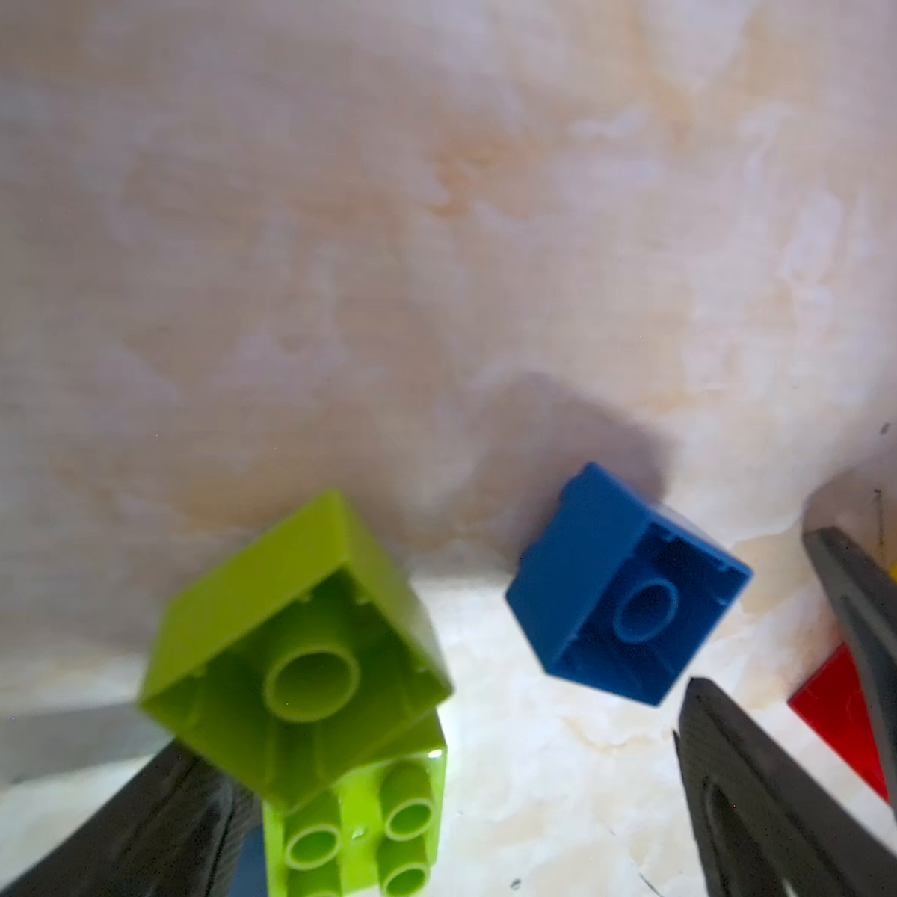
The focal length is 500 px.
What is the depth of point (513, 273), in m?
0.084
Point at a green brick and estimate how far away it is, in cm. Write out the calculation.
Location: (294, 664)
Edges: (219, 567), (361, 765)
Size in pixels = √((361 - 219)² + (765 - 567)²) = 244 px
Real size ≈ 3.5 cm
Depth = focal length · real size / size in pixels = 500 · 3.5 / 244 = 7.2 cm
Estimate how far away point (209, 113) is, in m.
0.063
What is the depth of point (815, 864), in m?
0.062
